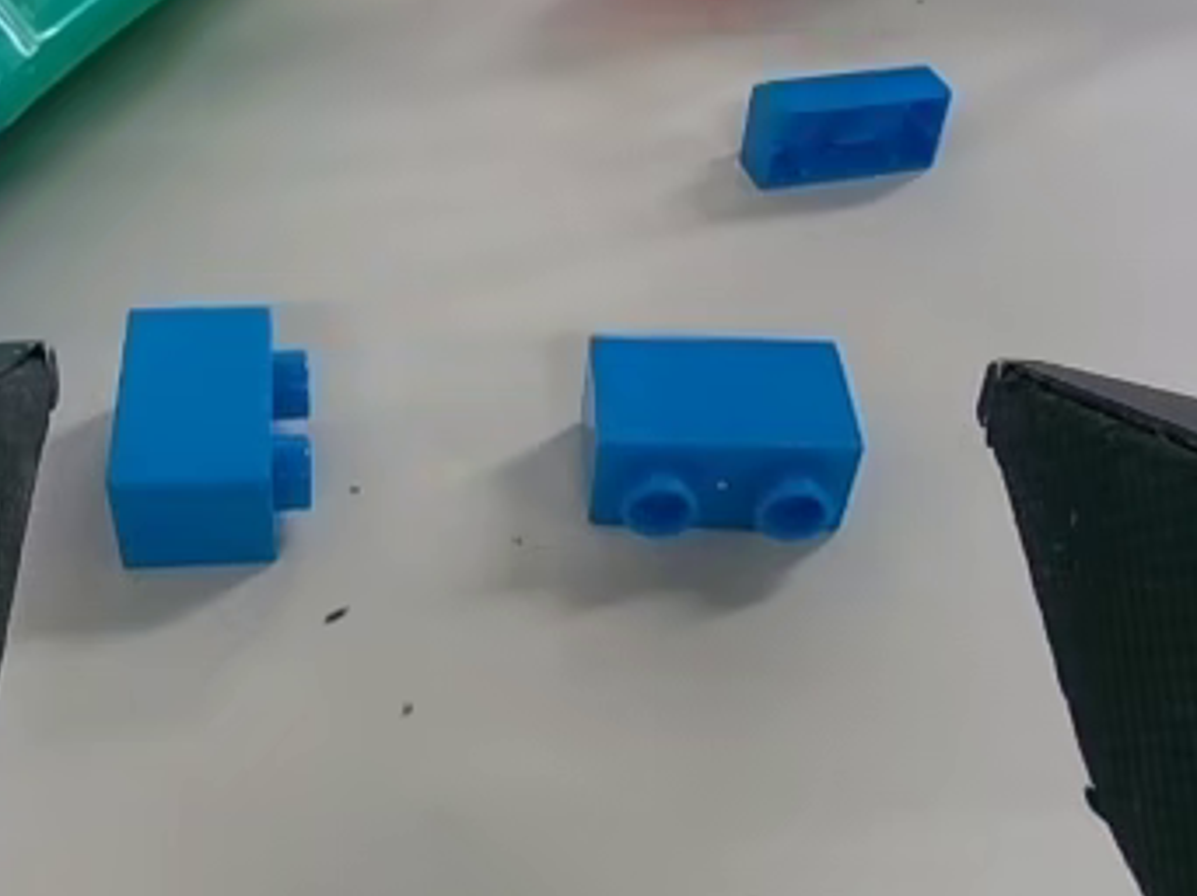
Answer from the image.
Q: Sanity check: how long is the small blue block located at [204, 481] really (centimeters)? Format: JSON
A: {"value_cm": 3.3}
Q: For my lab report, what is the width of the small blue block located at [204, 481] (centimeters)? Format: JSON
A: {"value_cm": 2.2}
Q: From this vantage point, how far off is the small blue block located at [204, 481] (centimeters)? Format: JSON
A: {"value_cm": 15.8}
